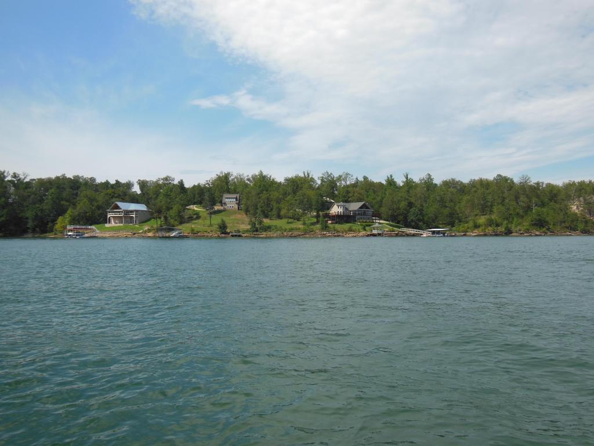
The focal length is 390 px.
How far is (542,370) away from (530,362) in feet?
2.32

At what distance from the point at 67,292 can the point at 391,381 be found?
74.0ft

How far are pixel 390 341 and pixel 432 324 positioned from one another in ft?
10.3

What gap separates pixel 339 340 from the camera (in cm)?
1433

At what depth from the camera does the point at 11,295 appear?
23812 mm

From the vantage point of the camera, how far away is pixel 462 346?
13.6 metres

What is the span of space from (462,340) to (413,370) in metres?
3.82

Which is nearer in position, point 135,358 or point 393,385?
point 393,385

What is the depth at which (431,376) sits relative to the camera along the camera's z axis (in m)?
11.0

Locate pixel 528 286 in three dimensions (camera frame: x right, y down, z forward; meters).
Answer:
(15.55, 4.23, 26.34)

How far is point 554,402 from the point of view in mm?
9516

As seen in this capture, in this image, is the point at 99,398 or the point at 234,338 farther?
the point at 234,338

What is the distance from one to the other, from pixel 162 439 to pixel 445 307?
15.6m

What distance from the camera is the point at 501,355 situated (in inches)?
505

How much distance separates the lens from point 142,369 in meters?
11.7

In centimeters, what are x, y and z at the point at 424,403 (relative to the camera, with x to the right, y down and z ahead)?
(306, 433, 938)

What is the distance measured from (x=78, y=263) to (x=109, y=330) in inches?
1313

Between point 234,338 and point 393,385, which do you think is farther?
point 234,338

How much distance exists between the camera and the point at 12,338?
14859 mm

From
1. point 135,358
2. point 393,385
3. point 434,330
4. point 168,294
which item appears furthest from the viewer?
point 168,294

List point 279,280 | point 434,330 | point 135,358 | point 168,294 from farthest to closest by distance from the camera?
point 279,280, point 168,294, point 434,330, point 135,358

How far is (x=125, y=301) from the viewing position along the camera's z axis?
871 inches

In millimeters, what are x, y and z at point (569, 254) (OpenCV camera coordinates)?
(36012, 4171, 51688)
